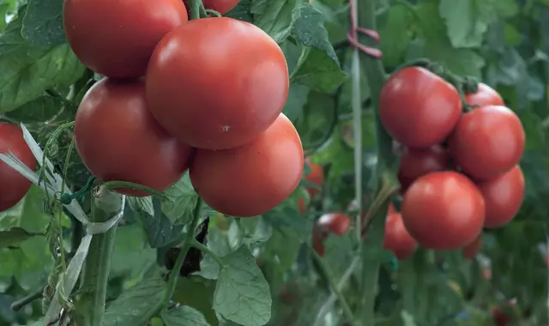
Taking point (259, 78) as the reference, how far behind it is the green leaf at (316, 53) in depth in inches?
by 6.8 inches
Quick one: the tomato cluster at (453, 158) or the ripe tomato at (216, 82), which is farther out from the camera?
Looks like the tomato cluster.
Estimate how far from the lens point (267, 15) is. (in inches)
21.2 inches, roughly.
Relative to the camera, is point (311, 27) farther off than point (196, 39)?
Yep.
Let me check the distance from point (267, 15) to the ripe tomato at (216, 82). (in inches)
approx 3.0 inches
